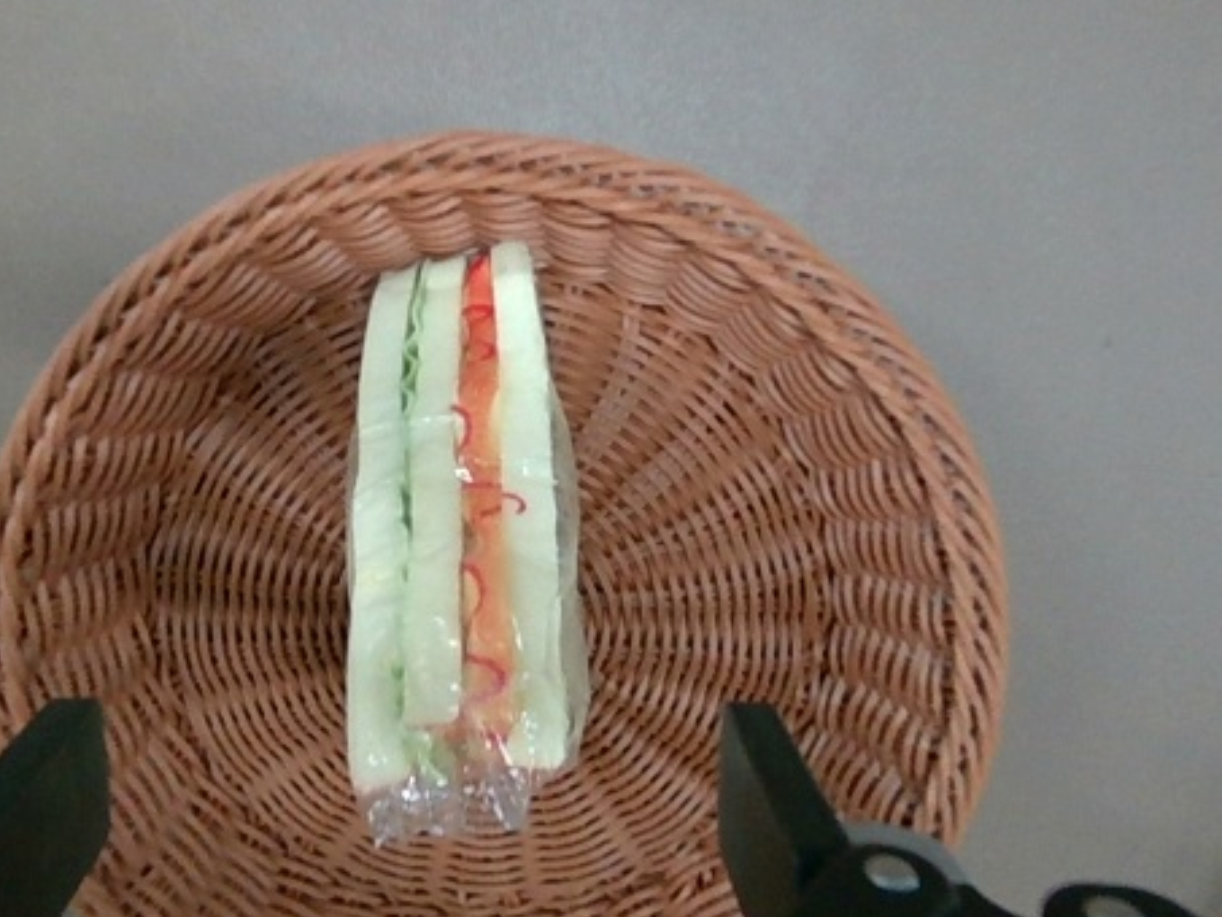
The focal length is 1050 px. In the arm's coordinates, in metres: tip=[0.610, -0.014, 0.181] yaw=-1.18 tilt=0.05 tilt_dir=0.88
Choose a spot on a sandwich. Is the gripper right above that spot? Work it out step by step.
Sandwich: pixel (465, 532)
Spot straight below the gripper: (449, 575)
Offset right in the image ≈ 0.003 m
Offset up in the image ≈ 0.007 m
Image right, in the arm's axes = (cos(yaw), sin(yaw)) = (cos(-1.18), sin(-1.18)) = (0.381, -0.925)
Image up, in the arm's axes = (-sin(yaw), cos(yaw)) = (0.925, 0.381)
Move = offset right × image right + offset up × image up = 0.003 × (0.381, -0.925) + 0.007 × (0.925, 0.381) = (0.008, 0.000) m
Goal = tip + move = (0.610, -0.014) + (0.008, 0.000) = (0.618, -0.014) m
Distance to move = √(0.008² + 0.000²) = 0.008 m
Lined up (within 0.02 m)? 0.008 < 0.02, so yes
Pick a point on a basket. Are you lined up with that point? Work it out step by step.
Basket: pixel (816, 532)
Spot straight below the gripper: (449, 575)
Offset right in the image ≈ 0.110 m
Offset up in the image ≈ -0.018 m (as if seen from straight overhead; perspective puts the point's pixel above the landing spot)
Image right, in the arm's axes = (cos(yaw), sin(yaw)) = (cos(-1.18), sin(-1.18)) = (0.381, -0.925)
Image up, in the arm's axes = (-sin(yaw), cos(yaw)) = (0.925, 0.381)
Move = offset right × image right + offset up × image up = 0.110 × (0.381, -0.925) + (-0.018) × (0.925, 0.381) = (0.025, -0.109) m
Goal = tip + move = (0.610, -0.014) + (0.025, -0.109) = (0.635, -0.123) m
Distance to move = √(0.025² + (-0.109)²) = 0.112 m
Lined up (within 0.02 m)? 0.112 ≥ 0.02, so no
